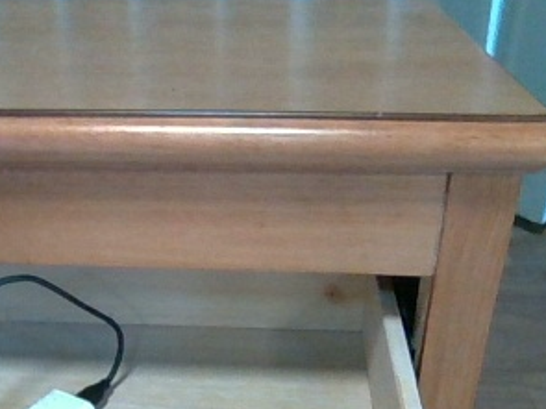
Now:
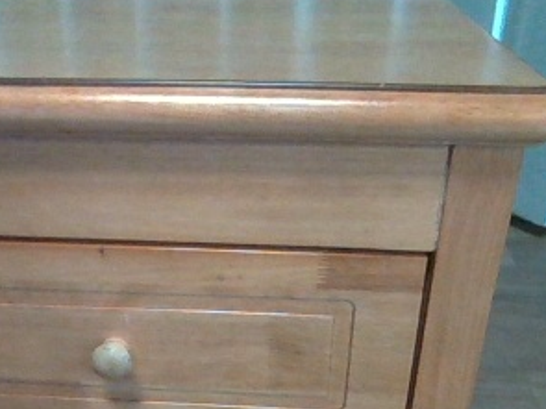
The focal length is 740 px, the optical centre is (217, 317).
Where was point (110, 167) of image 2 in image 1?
[106, 195]
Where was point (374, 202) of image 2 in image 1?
[371, 229]
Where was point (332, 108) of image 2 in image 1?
[328, 138]
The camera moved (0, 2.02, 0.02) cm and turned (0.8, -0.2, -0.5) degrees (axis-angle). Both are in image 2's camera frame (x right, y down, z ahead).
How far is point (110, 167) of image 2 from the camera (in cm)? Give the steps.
Same point in image 1: (106, 195)
Lens distortion: small
Without the rotation = (106, 195) rotated by (-0.8, 0.2, 0.5) degrees = (110, 205)
Disparity in y = 205 − 167 = 38 px
Pixels from centre = 205 − 317 = -112 px
Depth = (focal length × move down − pixels from centre × move ahead) ÷ disparity = (740 × 2.02 − (-112) × 0.02) ÷ 38 = (1494.8 − (-2.24)) ÷ 38 = 1497.04 ÷ 38 = 39.4 cm
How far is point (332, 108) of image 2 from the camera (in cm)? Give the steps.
Same point in image 1: (328, 138)
Lens distortion: small
Without the rotation = (328, 138) rotated by (-0.8, 0.2, 0.5) degrees = (332, 150)
Disparity in y = 150 − 108 = 42 px
Pixels from centre = 150 − 317 = -167 px
Depth = (focal length × move down − pixels from centre × move ahead) ÷ disparity = (740 × 2.02 − (-167) × 0.02) ÷ 42 = (1494.8 − (-3.34)) ÷ 42 = 1498.14 ÷ 42 = 35.7 cm
